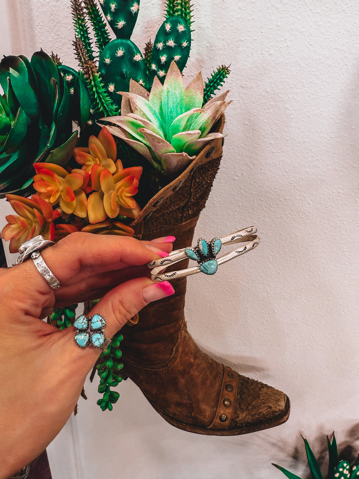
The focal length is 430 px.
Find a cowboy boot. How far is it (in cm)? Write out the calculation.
Location: (171, 340)
Edges: (169, 184), (207, 433)
Size in the image = √((207 − 169)² + (433 − 184)²) = 252 px
True size ≈ 30.0 cm
Depth = focal length × true size ÷ size in the image = 430 × 30.0 ÷ 252 = 51.2 cm
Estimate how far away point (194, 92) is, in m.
0.378
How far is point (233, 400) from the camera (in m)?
0.527
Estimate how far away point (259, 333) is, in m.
0.601
